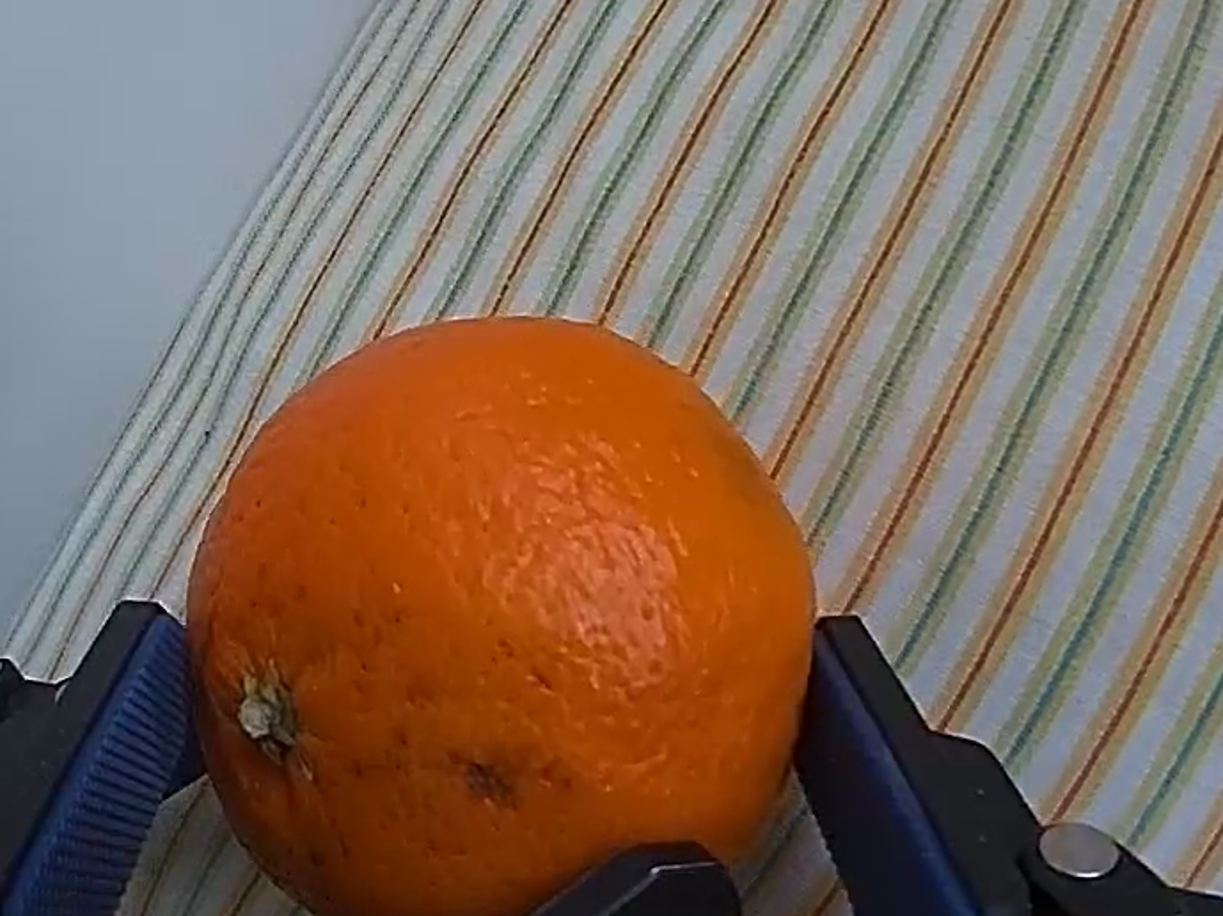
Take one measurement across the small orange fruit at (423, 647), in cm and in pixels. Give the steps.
Actual span: about 6.1 cm
Edges: (199, 729), (790, 516)
Apparent span = sqrt((790 - 199)^2 + (729 - 516)^2) = 628 px
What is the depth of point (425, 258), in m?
0.172
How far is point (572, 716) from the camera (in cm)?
8.4
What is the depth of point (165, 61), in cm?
18.8
